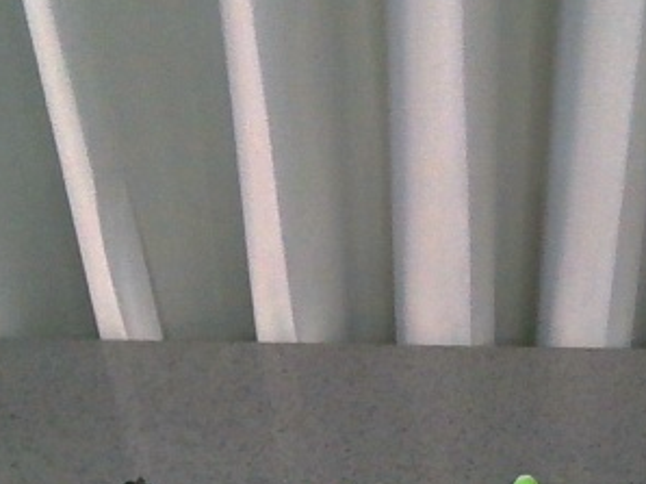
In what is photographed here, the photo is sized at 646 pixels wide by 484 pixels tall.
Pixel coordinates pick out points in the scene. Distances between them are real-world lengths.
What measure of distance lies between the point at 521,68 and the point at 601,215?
4.58 inches

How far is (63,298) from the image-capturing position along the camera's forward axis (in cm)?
73.6

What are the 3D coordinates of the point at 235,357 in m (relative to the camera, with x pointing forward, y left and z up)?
(0.661, 0.065, -0.088)

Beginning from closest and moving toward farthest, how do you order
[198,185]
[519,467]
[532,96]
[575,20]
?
[519,467] → [575,20] → [532,96] → [198,185]

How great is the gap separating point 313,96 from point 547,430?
27.7cm

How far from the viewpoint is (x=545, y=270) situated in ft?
2.112

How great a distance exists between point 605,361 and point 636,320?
50 mm

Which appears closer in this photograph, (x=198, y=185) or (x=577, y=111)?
(x=577, y=111)

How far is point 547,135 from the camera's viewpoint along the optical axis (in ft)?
2.005

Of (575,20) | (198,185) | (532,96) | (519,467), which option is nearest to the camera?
(519,467)

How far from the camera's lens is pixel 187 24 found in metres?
0.614

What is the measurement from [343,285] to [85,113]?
8.81 inches

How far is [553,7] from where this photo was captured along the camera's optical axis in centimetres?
57.5

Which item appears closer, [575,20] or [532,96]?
[575,20]

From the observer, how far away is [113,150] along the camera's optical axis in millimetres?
631

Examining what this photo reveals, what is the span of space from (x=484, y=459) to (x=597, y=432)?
0.264ft

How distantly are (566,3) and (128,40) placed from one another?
29.3 centimetres

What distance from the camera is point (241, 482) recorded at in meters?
0.522

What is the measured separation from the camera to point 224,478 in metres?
0.528

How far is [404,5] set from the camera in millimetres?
563

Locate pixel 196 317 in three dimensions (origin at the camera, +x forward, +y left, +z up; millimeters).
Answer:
(713, 101, -62)

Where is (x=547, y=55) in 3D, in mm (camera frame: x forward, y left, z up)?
(590, -154, 128)

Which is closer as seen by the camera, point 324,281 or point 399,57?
point 399,57
